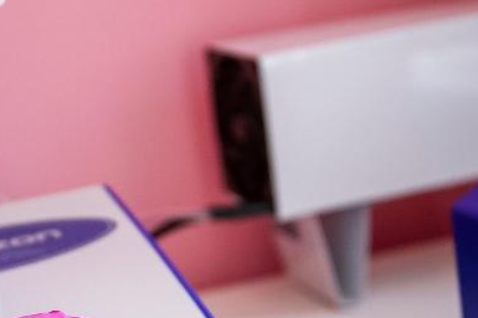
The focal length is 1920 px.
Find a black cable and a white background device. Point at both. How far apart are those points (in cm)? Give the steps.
Black cable: at (212, 215), depth ≈ 107.2 cm
White background device: at (404, 109), depth ≈ 104.5 cm
Difference in the image plane ≈ 11.8 cm
Depth difference = 107.2 - 104.5 = 2.7 cm
Total distance = √(difference in the image plane² + depth difference²) = √(11.8² + 2.7²) = 12.1 cm
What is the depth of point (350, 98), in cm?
103.6
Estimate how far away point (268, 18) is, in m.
1.132
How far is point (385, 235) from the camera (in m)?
1.205
